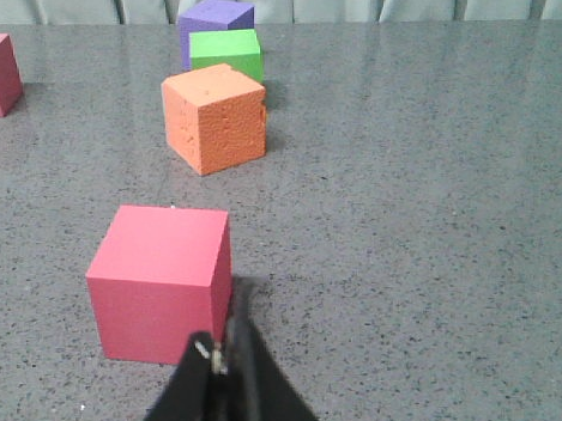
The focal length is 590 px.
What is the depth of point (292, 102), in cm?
56.2
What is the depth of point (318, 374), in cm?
30.4
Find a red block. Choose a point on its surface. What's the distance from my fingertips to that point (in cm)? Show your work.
Where the fingertips would meet: pixel (229, 375), depth ≈ 11.7 cm
Red block: pixel (158, 275), depth ≈ 28.2 cm
Ahead = object depth - fingertip depth = 28.2 - 11.7 = 16.5 cm
Right of the fingertips ≈ -3.0 cm
Down from the fingertips ≈ -0.2 cm
Total distance = sqrt(ahead^2 + right^2 + down^2) = sqrt(16.5^2 + (-3.0)^2 + (-0.2)^2) = 16.8 cm
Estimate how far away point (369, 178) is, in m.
0.449
